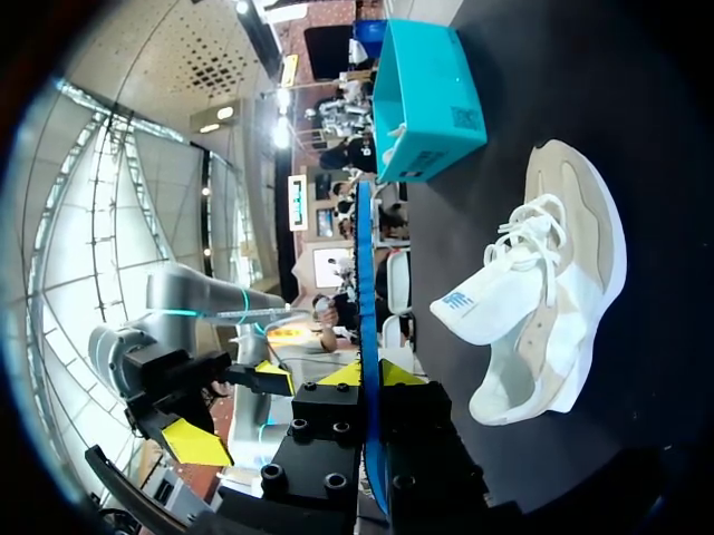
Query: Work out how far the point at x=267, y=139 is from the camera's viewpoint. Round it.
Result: roughly 18 feet
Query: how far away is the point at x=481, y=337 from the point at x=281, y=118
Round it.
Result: roughly 23 feet
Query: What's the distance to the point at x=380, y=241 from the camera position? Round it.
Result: roughly 10 feet
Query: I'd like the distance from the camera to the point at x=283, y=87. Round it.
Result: roughly 14 feet
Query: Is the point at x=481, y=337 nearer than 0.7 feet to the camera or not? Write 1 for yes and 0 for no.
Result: 1
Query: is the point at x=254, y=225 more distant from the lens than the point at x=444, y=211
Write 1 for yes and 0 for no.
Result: 1
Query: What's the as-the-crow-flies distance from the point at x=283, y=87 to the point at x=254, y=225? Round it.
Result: roughly 13 feet
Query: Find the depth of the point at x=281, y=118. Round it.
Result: roughly 16 feet
